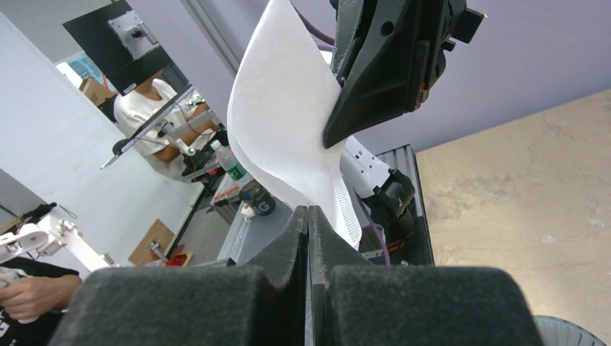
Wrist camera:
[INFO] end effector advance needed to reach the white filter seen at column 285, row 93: 0.057 m.
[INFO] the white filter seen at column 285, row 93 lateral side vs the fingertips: Left.
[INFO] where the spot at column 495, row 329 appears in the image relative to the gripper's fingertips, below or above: Below.
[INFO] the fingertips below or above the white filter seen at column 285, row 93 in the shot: Below.
